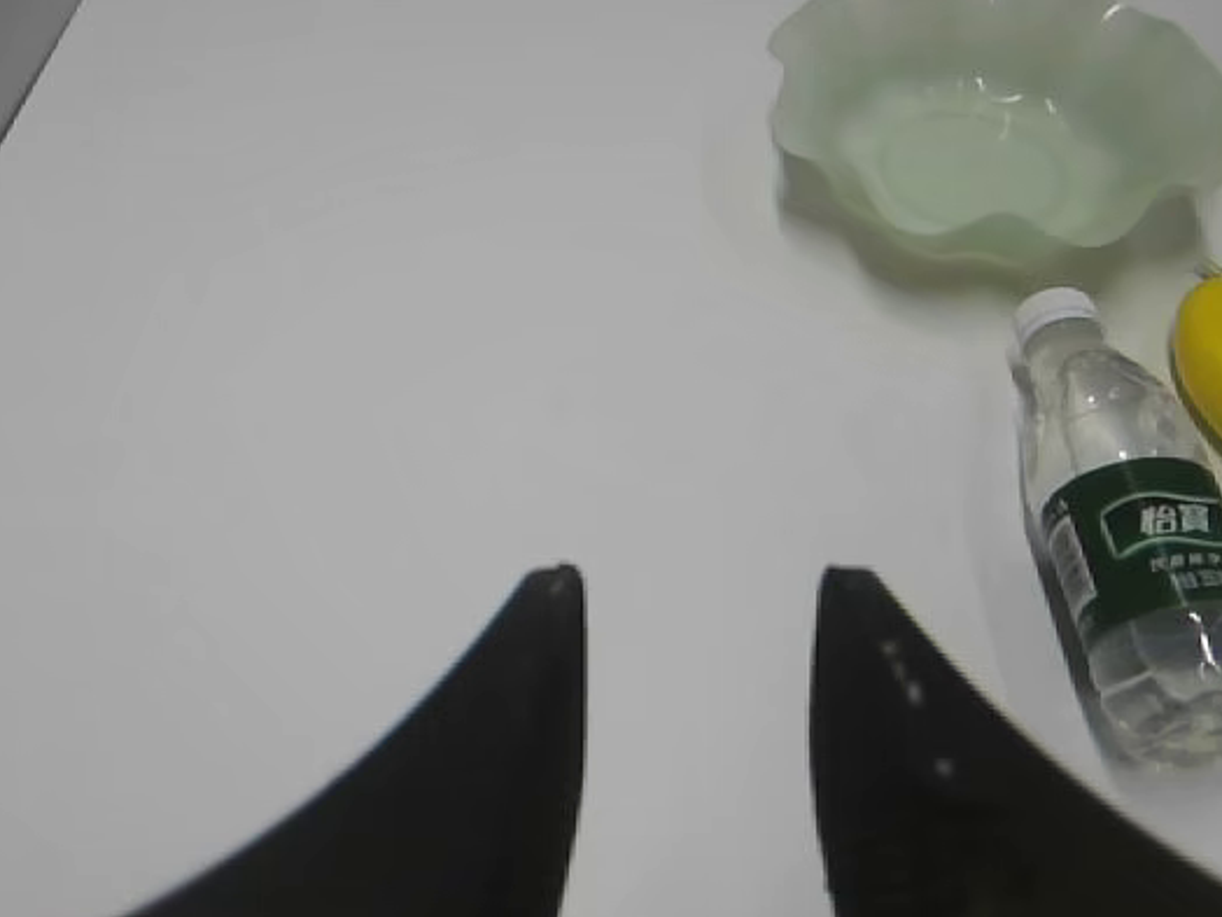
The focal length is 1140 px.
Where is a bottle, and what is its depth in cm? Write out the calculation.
Pixel: (1192, 654)
Edge pixels: (1050, 553), (1219, 492)
Apparent size = sqrt((1219 - 1050)^2 + (553 - 492)^2) = 180 px
Actual size: about 5.5 cm
Distance from the camera = focal length * actual size / apparent size = 1140 * 5.5 / 180 = 34.8 cm
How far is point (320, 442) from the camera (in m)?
0.436
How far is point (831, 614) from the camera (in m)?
0.108
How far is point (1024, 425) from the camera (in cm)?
42.9
